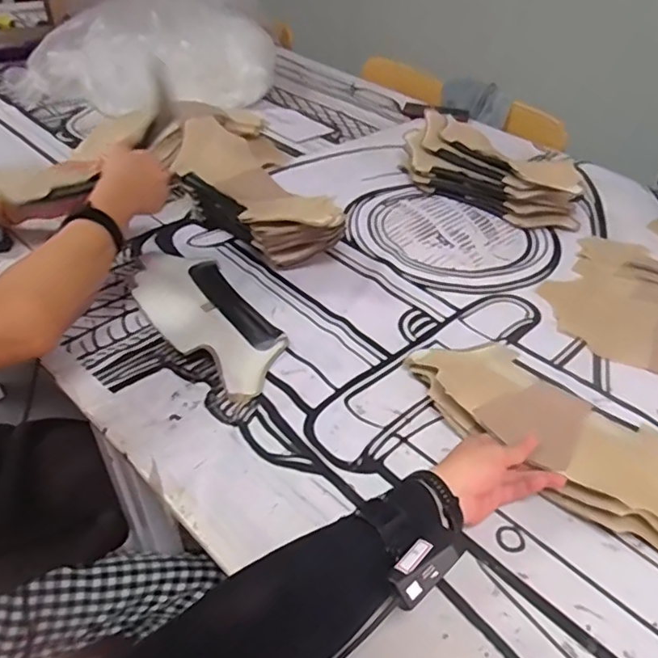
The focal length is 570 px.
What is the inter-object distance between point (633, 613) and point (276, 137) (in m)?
1.14

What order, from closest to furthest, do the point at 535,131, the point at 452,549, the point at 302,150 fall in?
the point at 452,549 → the point at 302,150 → the point at 535,131

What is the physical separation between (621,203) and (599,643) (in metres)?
0.91

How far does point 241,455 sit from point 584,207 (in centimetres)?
84.4

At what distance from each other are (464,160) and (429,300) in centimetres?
37.9

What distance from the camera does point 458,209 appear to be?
1084mm

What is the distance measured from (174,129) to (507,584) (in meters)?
0.93

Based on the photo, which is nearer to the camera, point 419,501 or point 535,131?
point 419,501

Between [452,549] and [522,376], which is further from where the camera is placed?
[522,376]

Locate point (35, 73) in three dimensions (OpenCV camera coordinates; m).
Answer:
(-0.771, -0.672, 1.627)

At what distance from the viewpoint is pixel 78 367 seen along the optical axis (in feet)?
2.47

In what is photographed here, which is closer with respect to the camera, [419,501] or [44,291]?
[419,501]

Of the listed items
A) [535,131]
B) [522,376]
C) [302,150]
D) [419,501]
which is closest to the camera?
[419,501]

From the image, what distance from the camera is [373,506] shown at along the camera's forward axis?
497 millimetres

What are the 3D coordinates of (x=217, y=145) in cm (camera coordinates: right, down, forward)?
(-19.0, -31.6, 103.4)

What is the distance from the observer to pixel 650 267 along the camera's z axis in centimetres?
87.3

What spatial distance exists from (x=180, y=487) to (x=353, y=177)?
2.585 feet

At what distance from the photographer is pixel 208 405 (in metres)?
0.69

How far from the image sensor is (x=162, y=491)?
59.1cm

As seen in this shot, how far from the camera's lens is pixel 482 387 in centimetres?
64.9

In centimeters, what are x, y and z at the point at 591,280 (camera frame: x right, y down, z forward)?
(41.5, -7.5, 88.1)

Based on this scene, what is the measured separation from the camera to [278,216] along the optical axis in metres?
0.86

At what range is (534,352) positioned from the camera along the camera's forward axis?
2.566 ft
